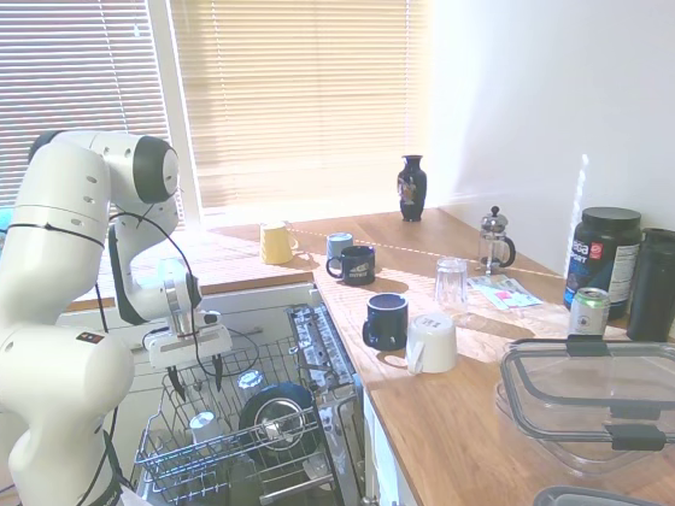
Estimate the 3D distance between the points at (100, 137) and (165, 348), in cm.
58.3
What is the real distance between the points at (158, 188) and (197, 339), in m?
0.54
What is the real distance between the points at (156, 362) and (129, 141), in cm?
60.2
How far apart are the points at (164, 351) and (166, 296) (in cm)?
18.0
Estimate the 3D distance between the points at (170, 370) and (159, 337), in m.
0.09
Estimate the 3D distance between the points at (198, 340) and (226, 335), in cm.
6.8
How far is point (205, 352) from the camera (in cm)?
117.6
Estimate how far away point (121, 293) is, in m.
0.99
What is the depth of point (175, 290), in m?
1.03
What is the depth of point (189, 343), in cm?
116.4
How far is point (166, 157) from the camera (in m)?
0.71
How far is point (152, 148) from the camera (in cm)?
69.3
